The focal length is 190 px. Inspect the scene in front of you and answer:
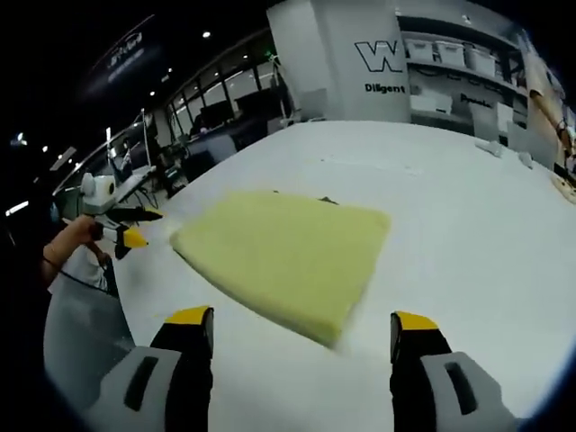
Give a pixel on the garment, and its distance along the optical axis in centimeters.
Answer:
[287,255], 26.2 centimeters

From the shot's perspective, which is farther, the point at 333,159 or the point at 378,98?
the point at 378,98

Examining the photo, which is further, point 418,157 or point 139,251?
point 418,157

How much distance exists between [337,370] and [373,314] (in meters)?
0.070

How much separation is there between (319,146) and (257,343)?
0.601 meters

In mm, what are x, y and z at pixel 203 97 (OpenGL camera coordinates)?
(-2473, 3350, -3681)

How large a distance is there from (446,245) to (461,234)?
1.69 inches

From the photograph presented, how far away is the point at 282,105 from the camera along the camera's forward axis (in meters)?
2.257

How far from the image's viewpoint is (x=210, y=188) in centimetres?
53.6

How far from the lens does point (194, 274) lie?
10.62 inches

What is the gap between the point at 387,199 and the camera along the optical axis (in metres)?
0.314

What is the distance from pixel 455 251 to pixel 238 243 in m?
0.334

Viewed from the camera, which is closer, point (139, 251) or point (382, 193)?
point (382, 193)

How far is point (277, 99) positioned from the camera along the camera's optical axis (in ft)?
7.239

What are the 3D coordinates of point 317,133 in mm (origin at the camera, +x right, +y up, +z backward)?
(83, 407, -769)

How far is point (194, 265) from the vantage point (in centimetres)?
28.4

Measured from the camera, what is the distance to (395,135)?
1.978 feet

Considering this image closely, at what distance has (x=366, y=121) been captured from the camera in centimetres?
84.7
